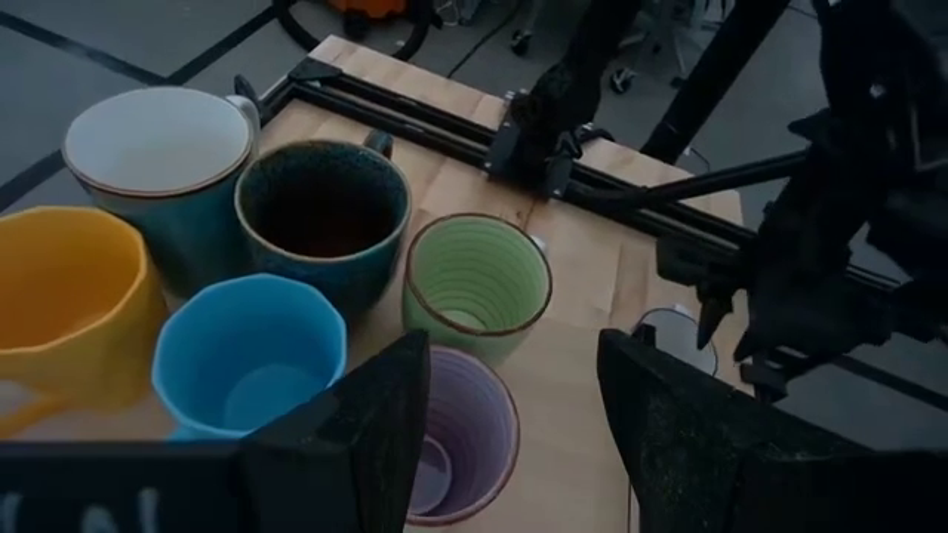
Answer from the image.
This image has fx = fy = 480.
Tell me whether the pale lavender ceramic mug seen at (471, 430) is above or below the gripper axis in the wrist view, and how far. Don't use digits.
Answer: down: twelve centimetres
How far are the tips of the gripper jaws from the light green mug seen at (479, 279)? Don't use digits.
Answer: twenty-two centimetres
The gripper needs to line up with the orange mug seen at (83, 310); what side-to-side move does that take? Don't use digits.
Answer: left: twenty-four centimetres
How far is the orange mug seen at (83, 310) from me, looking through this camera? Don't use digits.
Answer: twenty-eight centimetres
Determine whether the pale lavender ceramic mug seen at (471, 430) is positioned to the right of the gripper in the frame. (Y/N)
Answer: N
